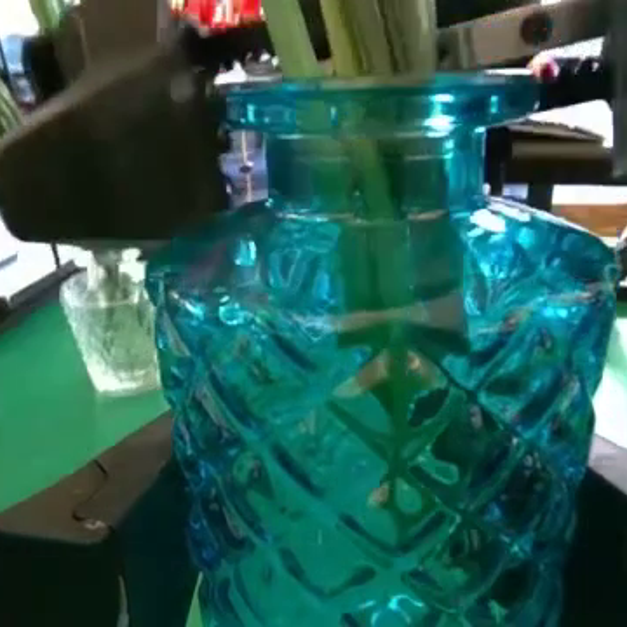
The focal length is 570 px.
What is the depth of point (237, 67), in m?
0.134
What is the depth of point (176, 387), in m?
0.070
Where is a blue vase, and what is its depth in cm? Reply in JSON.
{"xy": [385, 305], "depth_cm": 5.9}
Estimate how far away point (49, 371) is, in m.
0.431
